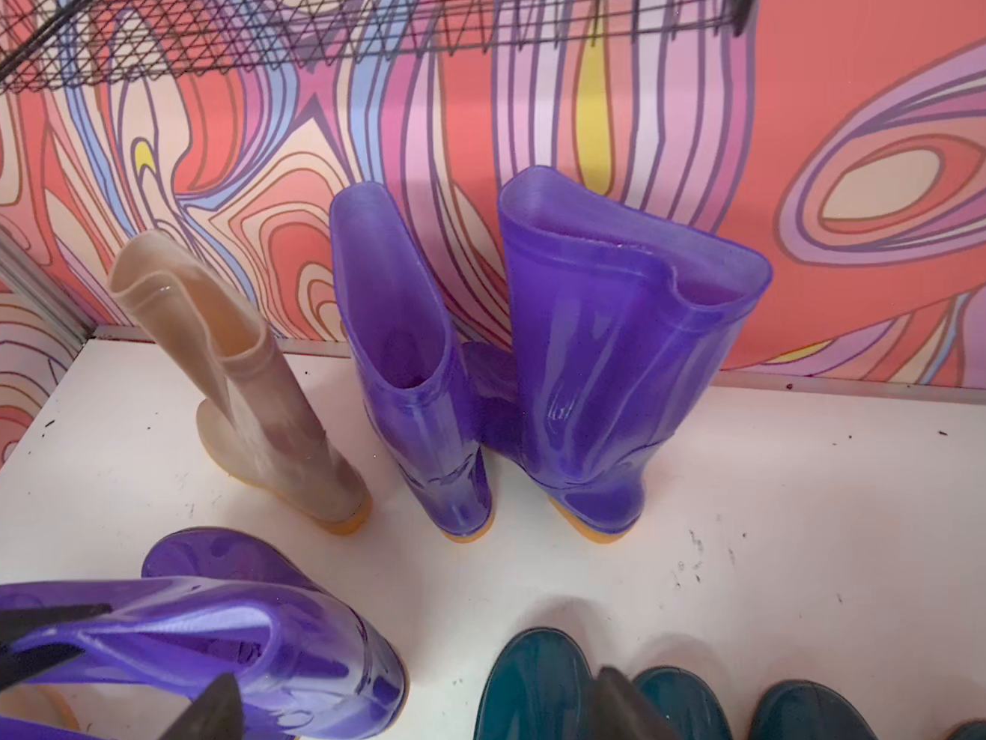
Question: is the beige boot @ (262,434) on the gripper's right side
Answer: no

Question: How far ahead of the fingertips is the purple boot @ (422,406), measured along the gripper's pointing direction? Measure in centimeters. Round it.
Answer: That'd be 16 centimeters.

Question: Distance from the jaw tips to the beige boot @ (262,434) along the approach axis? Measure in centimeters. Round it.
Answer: About 25 centimeters along the axis.

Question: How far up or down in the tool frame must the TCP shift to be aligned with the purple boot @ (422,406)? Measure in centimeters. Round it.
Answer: The gripper should go 2 centimeters down.

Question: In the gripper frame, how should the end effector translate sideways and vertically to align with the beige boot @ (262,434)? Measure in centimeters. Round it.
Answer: You'd move 12 centimeters left and 9 centimeters down.

